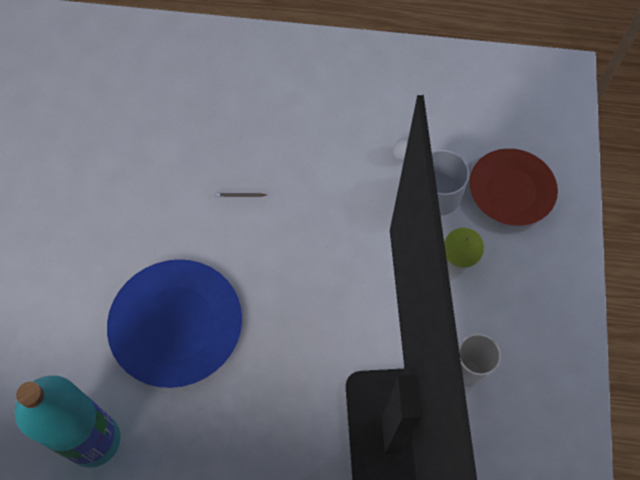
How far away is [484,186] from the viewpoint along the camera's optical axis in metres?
1.44

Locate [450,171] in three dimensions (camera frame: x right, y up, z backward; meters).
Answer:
(0.242, 0.127, -1.433)

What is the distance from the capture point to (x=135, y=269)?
1371 mm

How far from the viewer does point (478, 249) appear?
4.359ft

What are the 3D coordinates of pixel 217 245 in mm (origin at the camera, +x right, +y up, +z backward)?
(-184, -10, -1391)

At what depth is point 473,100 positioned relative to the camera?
1.53 metres

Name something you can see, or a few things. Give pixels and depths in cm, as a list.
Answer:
- bottle (66,421): 101.5 cm
- cup (478,358): 127.7 cm

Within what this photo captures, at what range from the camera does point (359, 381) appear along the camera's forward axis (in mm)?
1279

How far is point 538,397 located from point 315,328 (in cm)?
38.8

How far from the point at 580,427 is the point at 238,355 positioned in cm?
57.5

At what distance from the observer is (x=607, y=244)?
6.988 ft

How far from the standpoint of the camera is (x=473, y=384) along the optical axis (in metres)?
1.27

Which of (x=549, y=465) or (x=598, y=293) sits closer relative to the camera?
(x=549, y=465)

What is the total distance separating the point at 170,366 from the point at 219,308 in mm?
128

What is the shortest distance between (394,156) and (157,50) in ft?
1.75

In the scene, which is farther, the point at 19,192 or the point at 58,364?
the point at 19,192

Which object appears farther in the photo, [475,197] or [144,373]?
[475,197]

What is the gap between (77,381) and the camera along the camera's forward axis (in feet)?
4.22
